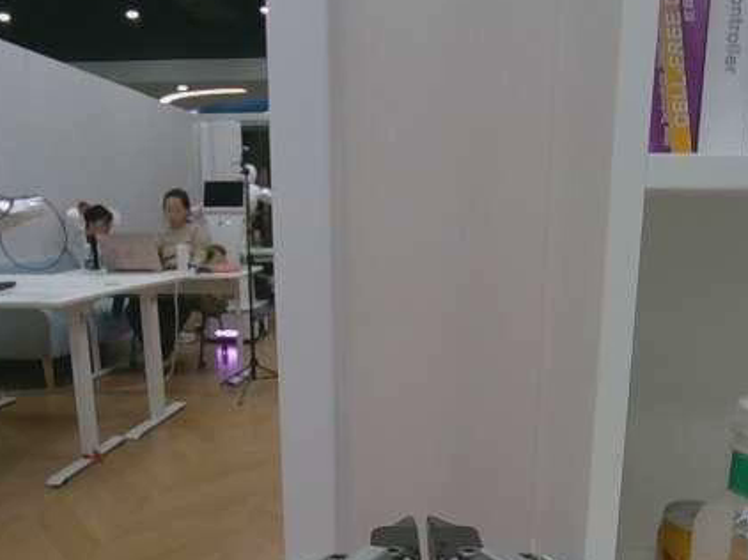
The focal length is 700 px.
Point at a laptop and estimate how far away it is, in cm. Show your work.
Position in the image: (123, 252)
Endpoints: (100, 252), (158, 252)
Span in the image = 158 - 100 = 58 px
True span ≈ 33.8 cm
Depth = focal length · true span / span in the image = 700 · 33.8 / 58 = 407.9 cm
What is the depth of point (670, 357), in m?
0.62
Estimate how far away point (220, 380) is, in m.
4.15
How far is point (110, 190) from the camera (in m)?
5.22
